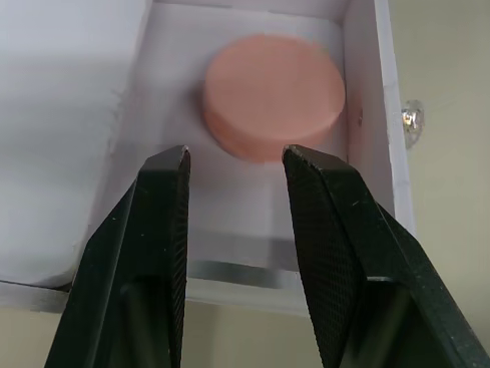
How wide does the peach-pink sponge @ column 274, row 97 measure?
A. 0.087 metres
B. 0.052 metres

B

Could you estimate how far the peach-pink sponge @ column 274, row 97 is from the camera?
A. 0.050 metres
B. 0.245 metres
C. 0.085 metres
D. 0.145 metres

D

